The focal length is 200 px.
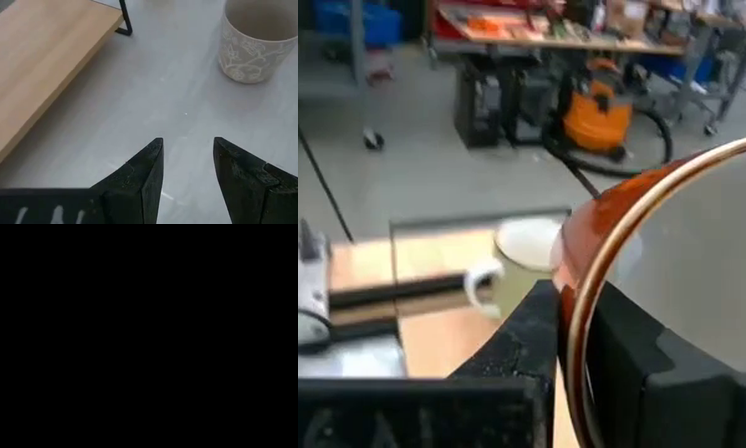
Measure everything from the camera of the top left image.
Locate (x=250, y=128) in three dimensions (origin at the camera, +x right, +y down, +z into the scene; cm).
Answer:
(13.6, 2.3, 25.7)

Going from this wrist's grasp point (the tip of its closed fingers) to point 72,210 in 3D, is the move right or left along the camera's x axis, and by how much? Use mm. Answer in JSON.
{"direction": "left", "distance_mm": 35}

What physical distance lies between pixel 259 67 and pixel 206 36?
0.425ft

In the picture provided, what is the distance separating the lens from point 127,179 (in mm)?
64

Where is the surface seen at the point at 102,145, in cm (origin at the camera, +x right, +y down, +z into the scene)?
(-6.2, 4.4, 27.6)

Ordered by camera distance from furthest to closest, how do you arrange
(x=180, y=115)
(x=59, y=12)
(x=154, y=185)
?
(x=59, y=12) > (x=180, y=115) > (x=154, y=185)

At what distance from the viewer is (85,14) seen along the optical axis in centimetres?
33.6

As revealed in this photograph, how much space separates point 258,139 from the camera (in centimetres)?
24.8

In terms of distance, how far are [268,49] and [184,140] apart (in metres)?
0.148

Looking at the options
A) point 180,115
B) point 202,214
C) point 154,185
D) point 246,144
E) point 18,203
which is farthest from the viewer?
point 180,115

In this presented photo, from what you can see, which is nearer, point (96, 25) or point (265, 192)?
point (265, 192)

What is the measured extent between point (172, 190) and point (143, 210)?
0.604 feet

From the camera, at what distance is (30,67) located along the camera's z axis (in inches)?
11.62

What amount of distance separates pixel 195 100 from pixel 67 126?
187 millimetres

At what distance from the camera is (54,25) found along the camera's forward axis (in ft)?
1.088

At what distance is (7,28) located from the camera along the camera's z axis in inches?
13.32

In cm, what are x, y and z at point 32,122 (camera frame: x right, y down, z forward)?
(-14.2, 1.3, 26.2)

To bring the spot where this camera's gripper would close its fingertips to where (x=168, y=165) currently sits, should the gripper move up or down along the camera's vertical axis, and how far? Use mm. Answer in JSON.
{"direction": "down", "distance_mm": 47}

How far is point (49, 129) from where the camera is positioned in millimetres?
298

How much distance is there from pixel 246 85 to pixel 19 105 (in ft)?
1.017

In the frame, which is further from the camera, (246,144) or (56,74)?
(56,74)

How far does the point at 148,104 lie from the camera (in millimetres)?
296

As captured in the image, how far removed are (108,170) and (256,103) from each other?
22.2 cm

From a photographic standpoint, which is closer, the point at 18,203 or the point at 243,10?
the point at 18,203

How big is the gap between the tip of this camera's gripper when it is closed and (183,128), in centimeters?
16.6

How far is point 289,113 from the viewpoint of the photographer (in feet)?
0.850

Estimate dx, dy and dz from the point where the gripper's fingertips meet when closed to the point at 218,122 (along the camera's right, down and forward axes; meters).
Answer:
(0.074, -0.006, 0.160)
